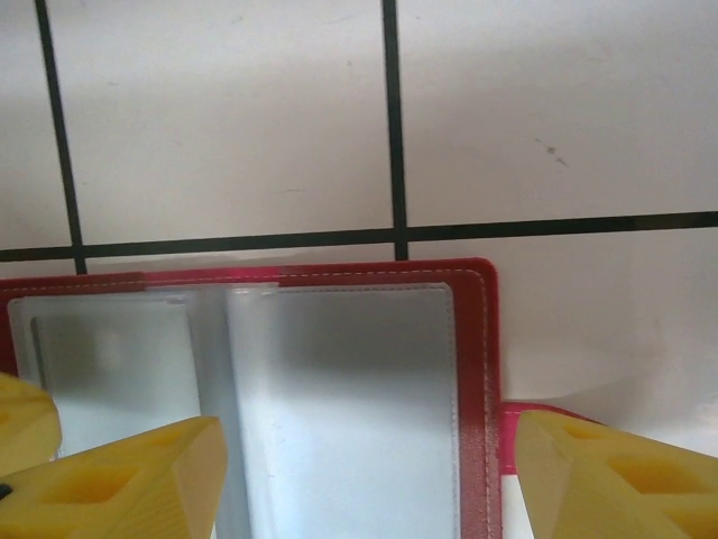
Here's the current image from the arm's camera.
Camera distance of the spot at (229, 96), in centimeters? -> 12.2 cm
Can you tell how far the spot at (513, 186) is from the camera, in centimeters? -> 11.4 cm
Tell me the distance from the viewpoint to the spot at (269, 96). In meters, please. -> 0.120 m
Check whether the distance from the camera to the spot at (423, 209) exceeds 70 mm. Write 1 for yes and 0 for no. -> 1
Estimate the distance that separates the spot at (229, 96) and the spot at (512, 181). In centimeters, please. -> 8.0 cm
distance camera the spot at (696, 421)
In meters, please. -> 0.117 m
